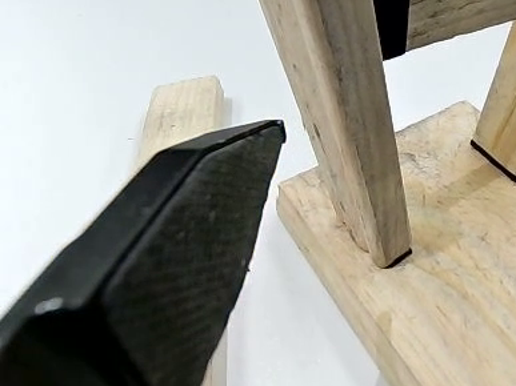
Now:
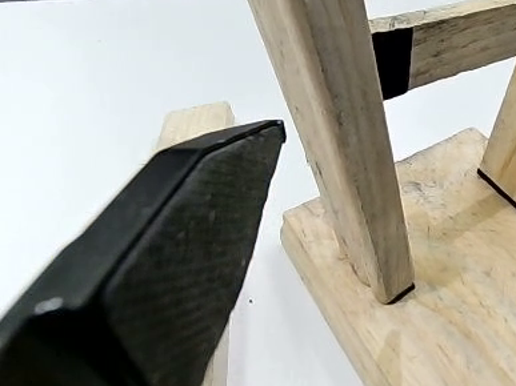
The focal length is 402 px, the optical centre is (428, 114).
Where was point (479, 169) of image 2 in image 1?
[472, 141]
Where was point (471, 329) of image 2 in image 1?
[468, 290]
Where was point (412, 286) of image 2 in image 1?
[409, 251]
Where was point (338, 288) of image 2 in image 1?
[335, 254]
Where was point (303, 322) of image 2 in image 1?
[301, 289]
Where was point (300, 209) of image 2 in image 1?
[296, 180]
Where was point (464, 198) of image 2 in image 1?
[458, 169]
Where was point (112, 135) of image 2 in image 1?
[98, 110]
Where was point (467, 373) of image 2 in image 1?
[465, 331]
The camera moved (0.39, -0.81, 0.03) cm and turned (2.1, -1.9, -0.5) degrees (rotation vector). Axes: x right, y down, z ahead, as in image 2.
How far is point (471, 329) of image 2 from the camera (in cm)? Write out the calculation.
Same point in image 1: (468, 290)
Lens distortion: small
Corrected for the turn = (468, 290) rotated by (-2.1, 1.9, 0.5) degrees = (481, 309)
Shift in y = 309 - 329 = -20 px
Pixels from centre = 309 - 114 = 195 px
Depth = (focal length · move down - pixels from centre · move ahead) / shift = (402 · (-0.81) - 195 · 0.03) / (-20) = (-325.62 - 5.85) / (-20) = -331.47 / (-20) = 16.6 cm
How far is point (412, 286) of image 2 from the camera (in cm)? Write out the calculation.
Same point in image 1: (409, 251)
Lens distortion: small
Corrected for the turn = (409, 251) rotated by (-2.1, 1.9, 0.5) degrees = (421, 267)
Shift in y = 267 - 286 = -19 px
Pixels from centre = 267 - 114 = 153 px
Depth = (focal length · move down - pixels from centre · move ahead) / shift = (402 · (-0.81) - 153 · 0.03) / (-19) = (-325.62 - 4.59) / (-19) = -330.21 / (-19) = 17.4 cm
